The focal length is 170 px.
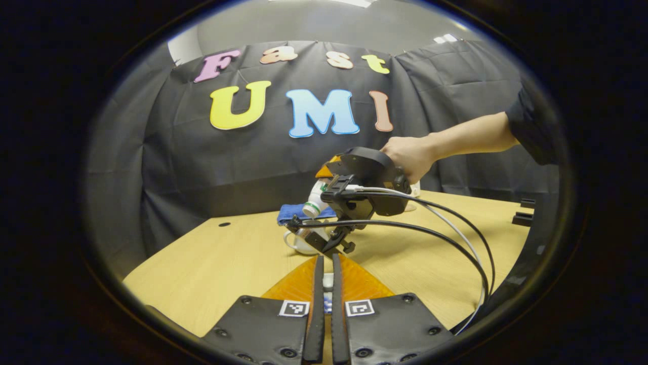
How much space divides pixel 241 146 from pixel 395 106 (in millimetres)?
984

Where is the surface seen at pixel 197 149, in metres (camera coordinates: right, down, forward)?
(-0.686, -0.227, 0.648)

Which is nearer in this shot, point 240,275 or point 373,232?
point 240,275

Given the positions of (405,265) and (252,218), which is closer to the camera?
(405,265)

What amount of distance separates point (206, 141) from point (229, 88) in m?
0.374

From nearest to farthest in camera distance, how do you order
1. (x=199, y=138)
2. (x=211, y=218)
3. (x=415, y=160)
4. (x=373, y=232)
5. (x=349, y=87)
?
(x=415, y=160) → (x=373, y=232) → (x=199, y=138) → (x=211, y=218) → (x=349, y=87)

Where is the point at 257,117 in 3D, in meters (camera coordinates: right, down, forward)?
(-0.348, -0.402, 0.707)

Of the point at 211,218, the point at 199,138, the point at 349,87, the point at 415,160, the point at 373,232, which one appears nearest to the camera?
the point at 415,160

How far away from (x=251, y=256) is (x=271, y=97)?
33.03 inches

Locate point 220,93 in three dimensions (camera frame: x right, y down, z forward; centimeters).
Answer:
(-60.4, -60.7, 63.4)

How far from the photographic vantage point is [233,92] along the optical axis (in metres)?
0.652

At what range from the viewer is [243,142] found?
712 mm

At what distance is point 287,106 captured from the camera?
73.9 cm

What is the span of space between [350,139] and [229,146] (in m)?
0.637

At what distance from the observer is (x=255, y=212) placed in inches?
30.45

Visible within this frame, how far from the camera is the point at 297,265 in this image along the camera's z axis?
31.1 centimetres

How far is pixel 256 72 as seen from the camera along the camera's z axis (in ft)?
2.200

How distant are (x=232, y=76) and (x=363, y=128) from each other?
0.889m

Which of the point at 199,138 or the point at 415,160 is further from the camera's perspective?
the point at 199,138

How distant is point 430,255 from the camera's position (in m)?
0.258

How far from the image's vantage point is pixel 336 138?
2.651ft

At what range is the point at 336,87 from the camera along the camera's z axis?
783 mm

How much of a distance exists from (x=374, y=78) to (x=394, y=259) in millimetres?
1152
